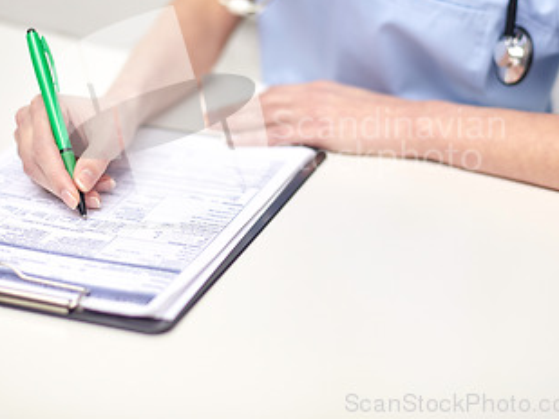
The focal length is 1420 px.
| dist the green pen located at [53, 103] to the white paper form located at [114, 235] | 11.2 cm |
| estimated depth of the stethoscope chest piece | 117.4 cm |
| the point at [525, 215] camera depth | 102.1 cm |
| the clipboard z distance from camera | 88.3 cm |
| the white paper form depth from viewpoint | 95.2 cm |
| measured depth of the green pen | 99.9 cm |
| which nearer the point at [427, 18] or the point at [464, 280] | the point at [464, 280] |
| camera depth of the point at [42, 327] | 87.2 cm |
